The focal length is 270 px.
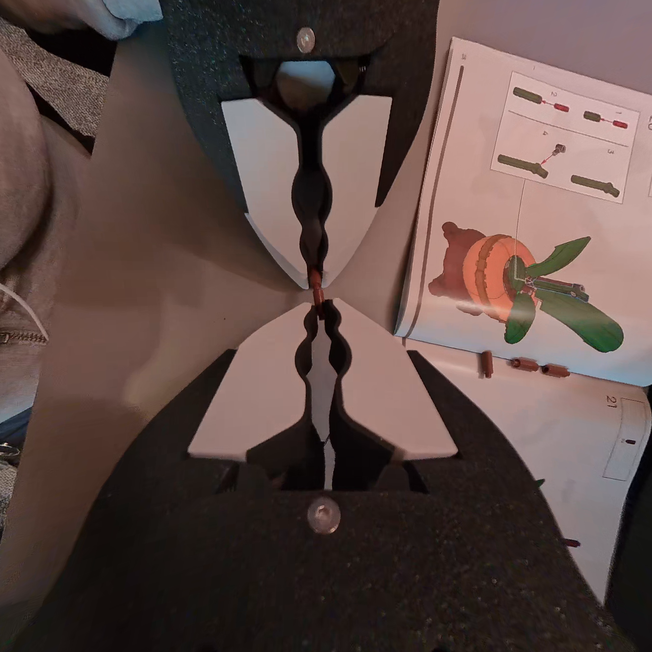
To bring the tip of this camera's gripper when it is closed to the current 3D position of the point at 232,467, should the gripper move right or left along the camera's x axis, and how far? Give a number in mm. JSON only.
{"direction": "left", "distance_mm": 19}

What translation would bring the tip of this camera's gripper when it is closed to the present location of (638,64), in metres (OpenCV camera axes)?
(0.216, -0.169, 0.045)

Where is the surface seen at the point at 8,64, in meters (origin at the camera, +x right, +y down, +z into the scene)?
(-0.174, -0.143, 0.150)

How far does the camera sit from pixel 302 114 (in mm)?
135

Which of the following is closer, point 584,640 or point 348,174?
point 584,640

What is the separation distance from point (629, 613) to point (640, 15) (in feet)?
1.291

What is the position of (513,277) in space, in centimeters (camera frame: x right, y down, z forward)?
(11.9, -3.1, 17.4)

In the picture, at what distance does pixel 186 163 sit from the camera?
0.166 metres

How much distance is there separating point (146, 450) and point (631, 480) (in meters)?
0.284

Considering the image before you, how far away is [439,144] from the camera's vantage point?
0.581 feet

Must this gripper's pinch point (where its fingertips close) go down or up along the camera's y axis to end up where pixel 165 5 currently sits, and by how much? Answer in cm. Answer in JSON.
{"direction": "up", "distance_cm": 8.6}

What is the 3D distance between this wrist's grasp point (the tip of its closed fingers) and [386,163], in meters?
0.070

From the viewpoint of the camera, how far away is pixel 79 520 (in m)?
0.159

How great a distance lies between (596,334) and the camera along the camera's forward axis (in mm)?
171

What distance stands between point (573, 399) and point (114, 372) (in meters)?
0.290

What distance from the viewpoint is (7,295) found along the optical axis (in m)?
0.167

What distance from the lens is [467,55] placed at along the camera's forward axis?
179 mm

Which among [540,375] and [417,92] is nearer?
[417,92]

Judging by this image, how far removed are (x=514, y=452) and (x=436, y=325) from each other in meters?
0.116

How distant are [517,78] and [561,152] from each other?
0.187 ft

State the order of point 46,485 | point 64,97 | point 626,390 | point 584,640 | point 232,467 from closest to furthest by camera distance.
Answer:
point 584,640
point 232,467
point 46,485
point 626,390
point 64,97

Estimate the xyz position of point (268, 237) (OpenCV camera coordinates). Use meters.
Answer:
(-0.028, -0.043, 0.134)

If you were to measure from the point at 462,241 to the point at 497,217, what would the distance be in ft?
0.101

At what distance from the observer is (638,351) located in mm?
172

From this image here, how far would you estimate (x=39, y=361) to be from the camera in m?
0.195

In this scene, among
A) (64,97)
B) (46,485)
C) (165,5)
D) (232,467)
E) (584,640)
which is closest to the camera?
(584,640)

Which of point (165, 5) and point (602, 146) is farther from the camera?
point (602, 146)
